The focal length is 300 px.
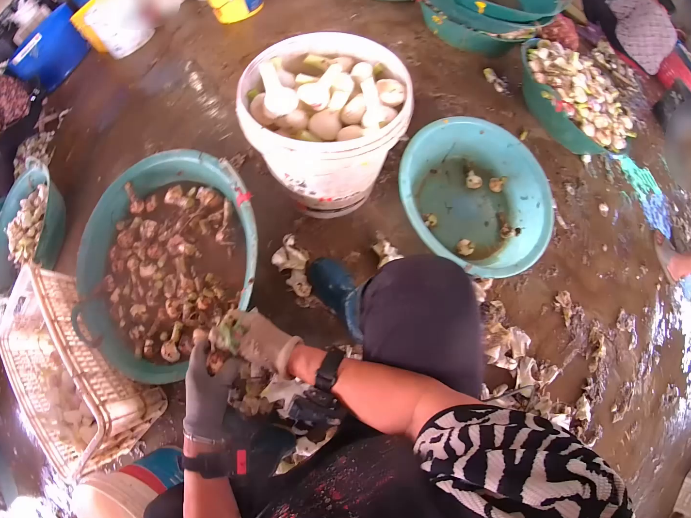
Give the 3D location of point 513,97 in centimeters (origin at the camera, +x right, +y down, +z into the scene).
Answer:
(62.1, -59.4, 85.0)

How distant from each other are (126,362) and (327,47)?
2.789 ft

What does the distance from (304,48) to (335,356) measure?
0.570 meters

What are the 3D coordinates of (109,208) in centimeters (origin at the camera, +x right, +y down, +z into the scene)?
(-62.0, -14.3, 60.2)

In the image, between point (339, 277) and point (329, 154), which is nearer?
point (329, 154)

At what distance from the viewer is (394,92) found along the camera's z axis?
0.450m

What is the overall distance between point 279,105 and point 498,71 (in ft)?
3.095

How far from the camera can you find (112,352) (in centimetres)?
55.2

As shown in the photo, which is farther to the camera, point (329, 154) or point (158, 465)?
point (158, 465)

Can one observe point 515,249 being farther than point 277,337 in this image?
Yes

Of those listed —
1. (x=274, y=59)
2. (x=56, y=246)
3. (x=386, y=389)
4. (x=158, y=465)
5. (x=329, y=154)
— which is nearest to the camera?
(x=386, y=389)

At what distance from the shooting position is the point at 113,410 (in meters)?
0.441

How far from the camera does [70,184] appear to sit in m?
0.771

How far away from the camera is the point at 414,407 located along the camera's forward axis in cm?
29.9

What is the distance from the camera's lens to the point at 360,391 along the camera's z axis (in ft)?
1.090

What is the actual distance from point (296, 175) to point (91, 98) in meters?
1.318

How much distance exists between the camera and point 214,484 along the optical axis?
0.927ft

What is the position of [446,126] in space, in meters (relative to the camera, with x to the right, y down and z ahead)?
(0.267, -0.346, 0.697)

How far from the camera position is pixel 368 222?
0.750 meters

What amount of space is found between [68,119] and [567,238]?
2.115 metres

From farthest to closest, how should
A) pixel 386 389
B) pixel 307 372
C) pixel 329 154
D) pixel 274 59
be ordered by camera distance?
pixel 274 59 → pixel 329 154 → pixel 307 372 → pixel 386 389

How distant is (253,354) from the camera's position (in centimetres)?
36.7

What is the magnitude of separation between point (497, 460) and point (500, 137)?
2.539 ft
